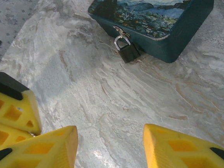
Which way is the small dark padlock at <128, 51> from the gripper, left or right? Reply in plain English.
That's right.
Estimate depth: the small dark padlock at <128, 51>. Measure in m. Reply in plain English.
Its depth is about 0.269 m.
